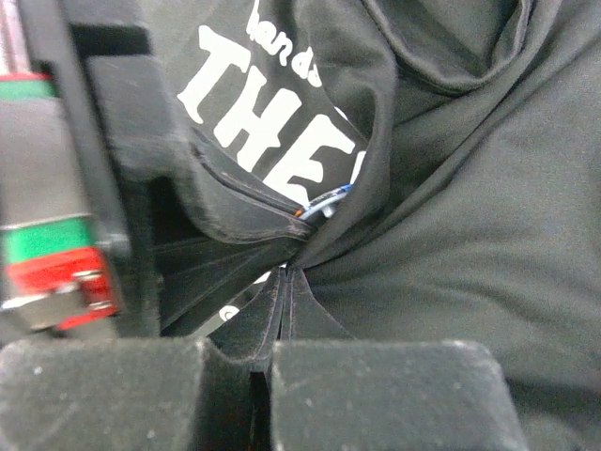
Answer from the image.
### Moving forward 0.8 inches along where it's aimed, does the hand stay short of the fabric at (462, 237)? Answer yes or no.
No.

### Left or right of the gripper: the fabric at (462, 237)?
In the photo, the fabric at (462, 237) is found to the right of the gripper.

